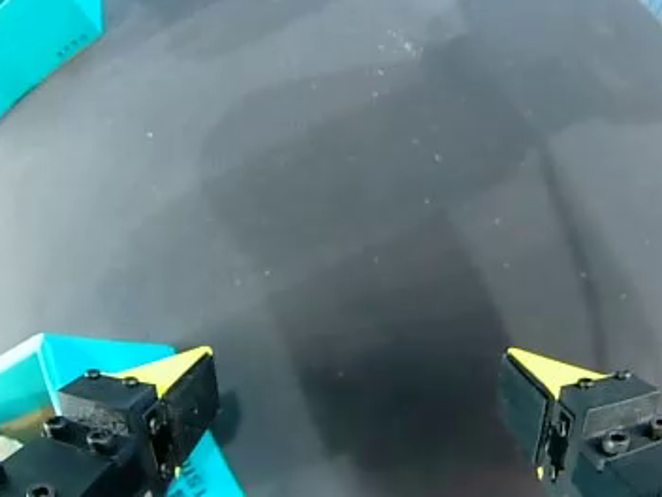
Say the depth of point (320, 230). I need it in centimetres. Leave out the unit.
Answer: 30.7
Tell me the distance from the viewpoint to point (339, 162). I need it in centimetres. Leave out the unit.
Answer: 31.8
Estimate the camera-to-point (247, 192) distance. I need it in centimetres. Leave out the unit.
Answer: 32.4
